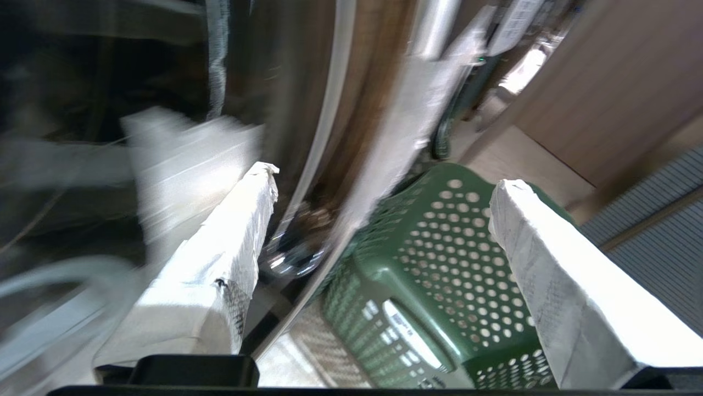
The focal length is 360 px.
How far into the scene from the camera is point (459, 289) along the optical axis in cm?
66.2

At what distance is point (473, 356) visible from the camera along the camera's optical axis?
2.168 feet

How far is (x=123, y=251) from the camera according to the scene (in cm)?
24.6

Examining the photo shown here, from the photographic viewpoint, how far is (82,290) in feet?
0.788

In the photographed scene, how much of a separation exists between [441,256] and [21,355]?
1.907 ft

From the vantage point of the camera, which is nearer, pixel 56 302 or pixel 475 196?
pixel 56 302

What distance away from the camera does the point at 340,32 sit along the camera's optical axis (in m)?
0.219

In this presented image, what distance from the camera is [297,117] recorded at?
253mm

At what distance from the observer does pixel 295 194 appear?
0.299 meters

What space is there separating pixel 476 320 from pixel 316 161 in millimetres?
511

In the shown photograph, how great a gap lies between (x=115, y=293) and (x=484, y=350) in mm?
604

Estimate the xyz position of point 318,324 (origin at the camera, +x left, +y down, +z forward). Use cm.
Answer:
(5.5, 22.5, 67.0)

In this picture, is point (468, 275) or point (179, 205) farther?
point (468, 275)

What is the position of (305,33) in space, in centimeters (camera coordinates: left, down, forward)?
(2.6, -10.0, 21.2)

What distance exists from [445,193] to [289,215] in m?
0.382

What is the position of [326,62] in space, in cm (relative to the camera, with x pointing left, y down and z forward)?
(1.4, -9.0, 23.0)

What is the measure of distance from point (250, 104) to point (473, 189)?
1.498 ft

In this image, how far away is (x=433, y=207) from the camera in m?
0.645

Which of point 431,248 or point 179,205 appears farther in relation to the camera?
point 431,248

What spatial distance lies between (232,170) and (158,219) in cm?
5.9

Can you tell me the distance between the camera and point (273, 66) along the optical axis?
21.8cm
